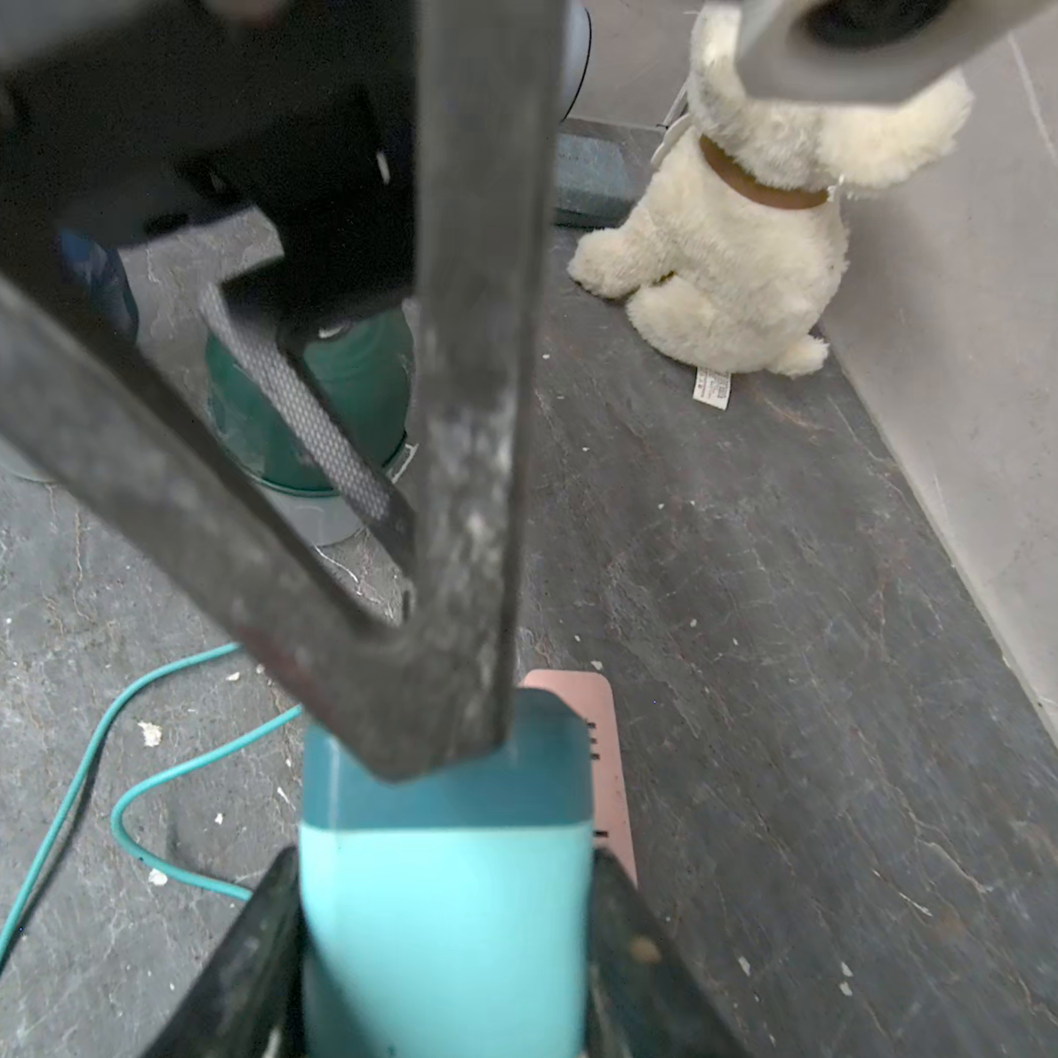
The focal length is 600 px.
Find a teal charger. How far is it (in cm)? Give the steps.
Position in the image: (443, 879)
Edge pixels: (300, 877), (589, 877)
Span in the image = 589 − 300 = 289 px
Physical span ≈ 3.7 cm
Depth = focal length × physical span / span in the image = 600 × 3.7 / 289 = 7.7 cm
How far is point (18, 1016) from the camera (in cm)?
20.7
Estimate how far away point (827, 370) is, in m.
0.484
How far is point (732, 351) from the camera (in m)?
0.409
